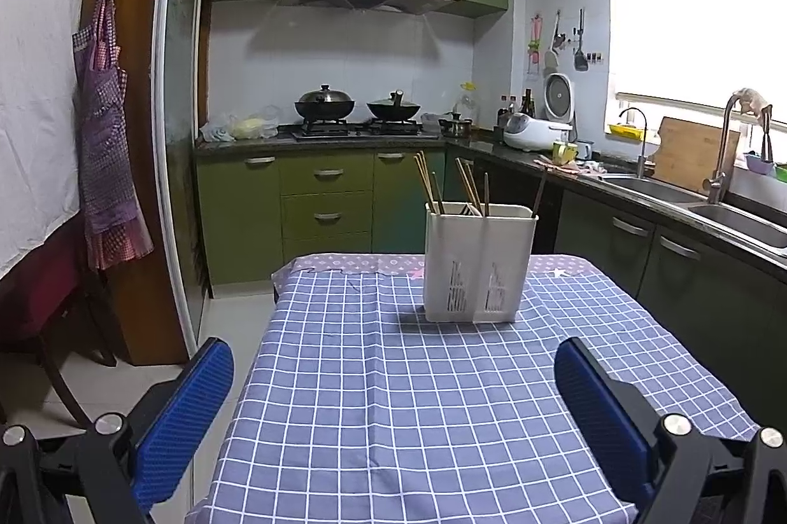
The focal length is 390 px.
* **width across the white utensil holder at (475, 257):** 6 inches
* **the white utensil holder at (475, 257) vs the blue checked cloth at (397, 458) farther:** the white utensil holder
